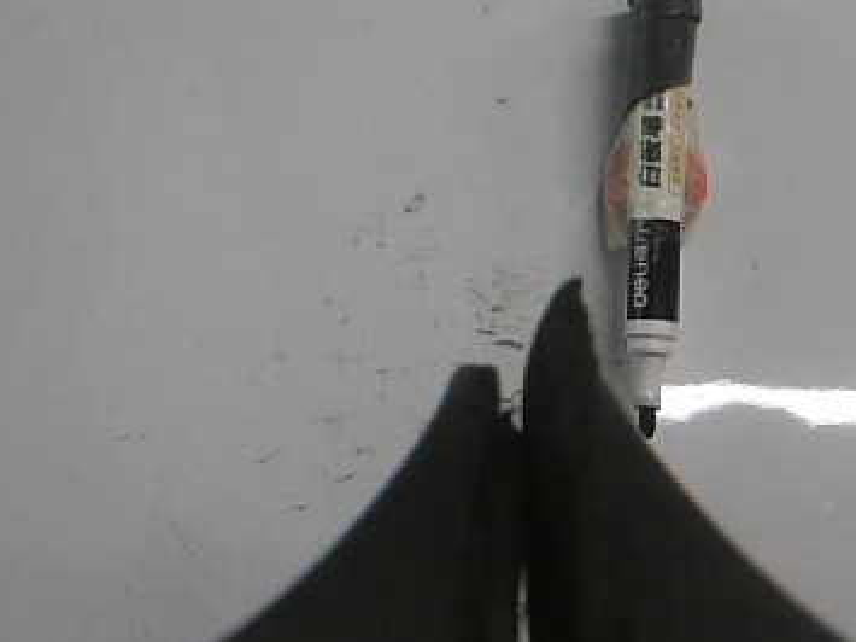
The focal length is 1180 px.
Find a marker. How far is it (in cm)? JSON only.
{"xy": [657, 172], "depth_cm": 32.6}
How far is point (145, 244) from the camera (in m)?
0.35
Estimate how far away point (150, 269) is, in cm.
34.6
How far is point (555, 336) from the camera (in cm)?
30.0
